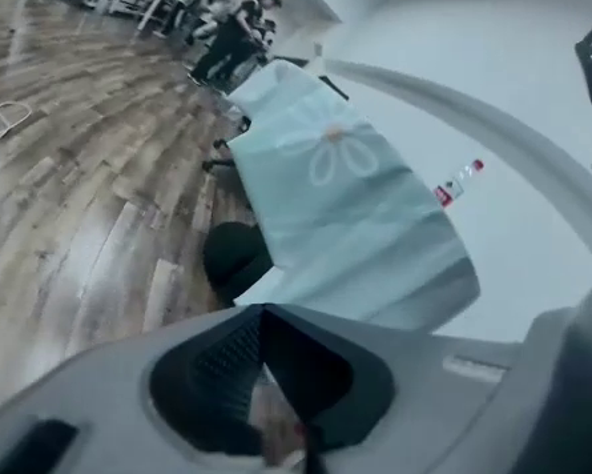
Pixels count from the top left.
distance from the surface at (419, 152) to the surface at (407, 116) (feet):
1.3
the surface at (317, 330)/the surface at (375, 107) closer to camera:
surface at (317, 330)
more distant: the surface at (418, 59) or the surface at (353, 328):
surface at (418, 59)
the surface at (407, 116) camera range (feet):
4.5
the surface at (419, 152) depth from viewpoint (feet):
4.0
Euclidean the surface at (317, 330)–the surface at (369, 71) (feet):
8.5
